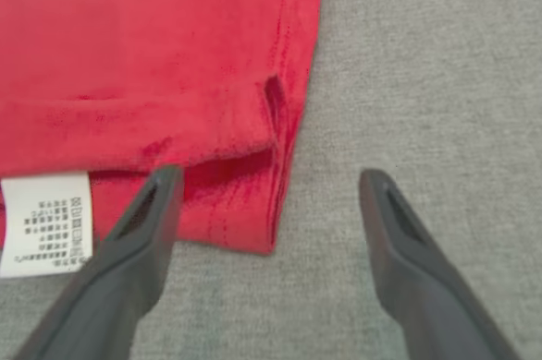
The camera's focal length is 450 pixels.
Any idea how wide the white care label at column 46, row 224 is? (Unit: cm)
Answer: 2.7 cm.
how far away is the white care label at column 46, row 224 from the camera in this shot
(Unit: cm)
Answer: 13.7 cm.
